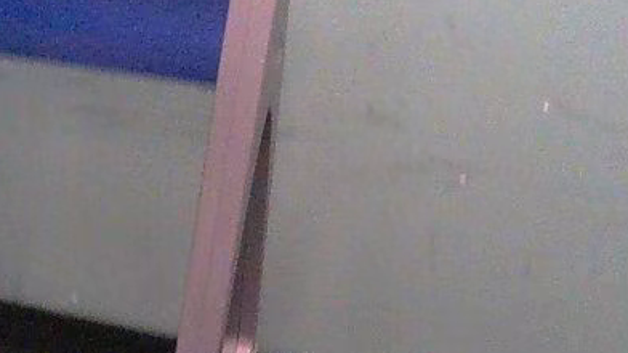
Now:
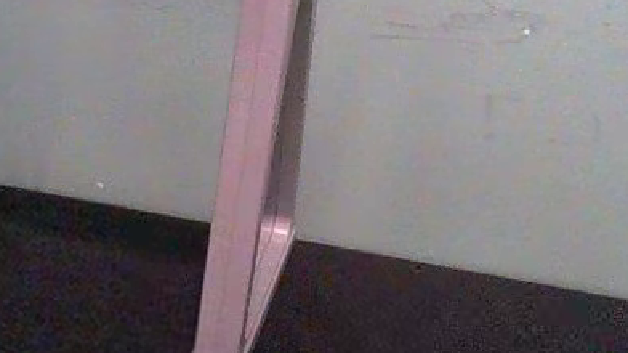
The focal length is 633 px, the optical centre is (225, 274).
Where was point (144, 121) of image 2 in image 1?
[118, 242]
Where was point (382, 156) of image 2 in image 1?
[337, 281]
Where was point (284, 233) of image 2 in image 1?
out of view
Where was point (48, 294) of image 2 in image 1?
out of view
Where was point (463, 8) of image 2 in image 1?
[406, 157]
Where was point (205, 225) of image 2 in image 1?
[173, 339]
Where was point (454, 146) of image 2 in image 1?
[402, 274]
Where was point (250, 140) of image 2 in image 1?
[208, 291]
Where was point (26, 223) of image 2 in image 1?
[2, 338]
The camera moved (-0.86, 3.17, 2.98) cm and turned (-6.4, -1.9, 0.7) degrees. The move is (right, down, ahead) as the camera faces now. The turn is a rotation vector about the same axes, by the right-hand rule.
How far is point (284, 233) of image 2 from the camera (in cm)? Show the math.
Match in image 1: out of view, so can't triangulate
Estimated depth ~ 41.2 cm
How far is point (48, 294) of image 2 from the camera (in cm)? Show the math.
Match in image 1: out of view, so can't triangulate
Estimated depth ~ 35.8 cm
